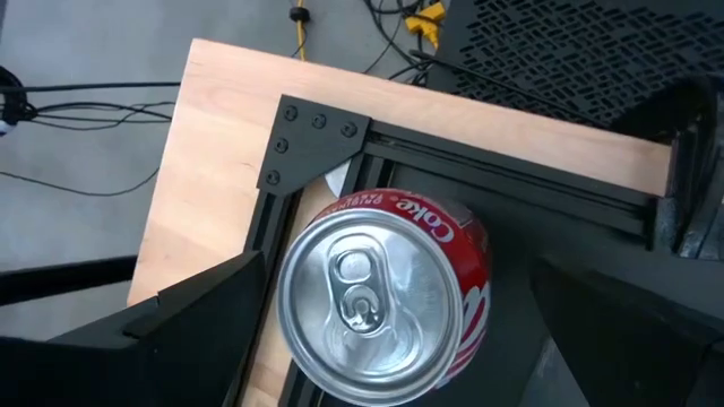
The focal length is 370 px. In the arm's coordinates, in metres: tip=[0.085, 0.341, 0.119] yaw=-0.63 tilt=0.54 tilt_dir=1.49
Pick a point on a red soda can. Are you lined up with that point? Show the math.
Red soda can: pixel (379, 299)
Spot straight below the gripper: (399, 270)
Error right in the image ≈ -0.002 m
Error up in the image ≈ -0.007 m
Image right, in the arm's axes = (cos(yaw), sin(yaw)) = (cos(-0.63), sin(-0.63)) = (0.808, -0.589)
Image up, in the arm's axes = (-sin(yaw), cos(yaw)) = (0.589, 0.808)
Move = error right * image right + error up * image up = -0.002 * (0.808, -0.589) + (-0.007) * (0.589, 0.808) = (-0.006, -0.004) m
Target = tip + move = (0.085, 0.341) + (-0.006, -0.004) = (0.079, 0.337) m
Length of the move = sqrt((-0.006)^2 + (-0.004)^2) = 0.007 m
Lined up (within 0.02 m)? 0.007 < 0.02, so yes
